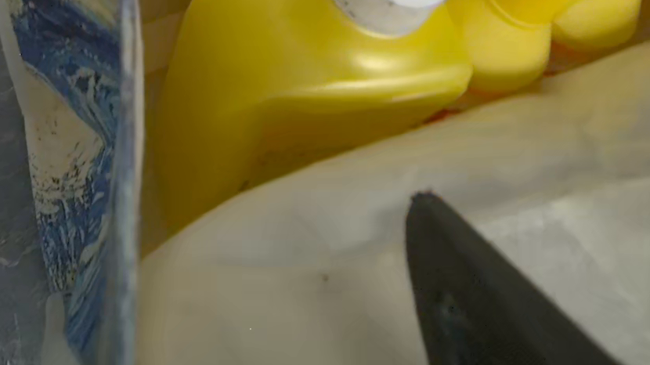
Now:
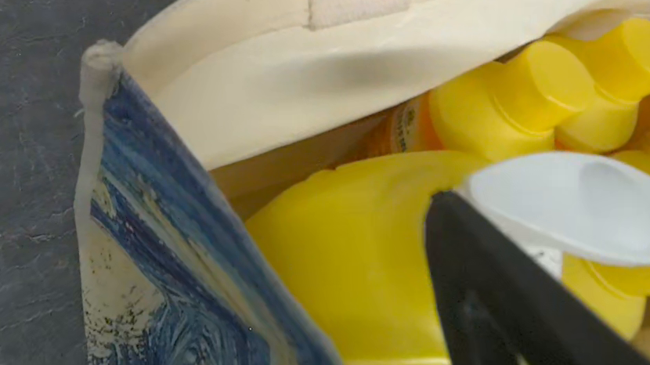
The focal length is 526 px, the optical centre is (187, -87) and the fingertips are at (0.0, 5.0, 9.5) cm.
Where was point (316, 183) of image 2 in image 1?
out of view
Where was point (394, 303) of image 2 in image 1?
[299, 47]
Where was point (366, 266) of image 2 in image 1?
[272, 22]
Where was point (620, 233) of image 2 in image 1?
out of view
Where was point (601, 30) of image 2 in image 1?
out of view
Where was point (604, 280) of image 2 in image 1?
[496, 3]
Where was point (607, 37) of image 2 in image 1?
out of view
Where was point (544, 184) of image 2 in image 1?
out of view
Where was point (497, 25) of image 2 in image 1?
out of view
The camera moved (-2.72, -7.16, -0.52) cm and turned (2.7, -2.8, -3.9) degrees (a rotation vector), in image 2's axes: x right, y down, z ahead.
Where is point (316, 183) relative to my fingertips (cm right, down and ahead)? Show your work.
Same point in image 1: out of view, so can't triangulate
Depth ≈ 21.4 cm
Right of the camera ≈ 5.3 cm
Down from the camera ≈ 10.3 cm
From the fingertips = (right, down, depth) - fingertips = (5.3, 10.3, 21.4) - (0.0, 5.0, 9.5) = (5.3, 5.3, 11.9) cm
Would the fingertips close on that exact spot? no
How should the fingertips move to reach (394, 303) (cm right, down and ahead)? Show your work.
Same point in image 1: (299, 47)
Lens distortion: small
Without the rotation = (299, 47) rotated by (-2.7, 2.8, 3.9) degrees = (317, 84)
Parallax in y = 84 - 303 = -219 px
Pixels from centre = 84 - (-87) = 171 px
Depth = (focal length · move down - pixels from centre · move ahead) / parallax = (526 · (-7.16) - 171 · (-0.52)) / (-219) = (-3766.16 - (-88.92)) / (-219) = -3677.24 / (-219) = 16.8 cm
Right of the camera ≈ 6.6 cm
Down from the camera ≈ 11.7 cm
From the fingertips = (right, down, depth) - fingertips = (6.6, 11.7, 16.8) - (0.0, 5.0, 9.5) = (6.6, 6.7, 7.3) cm
Would the fingertips close on that exact spot? no
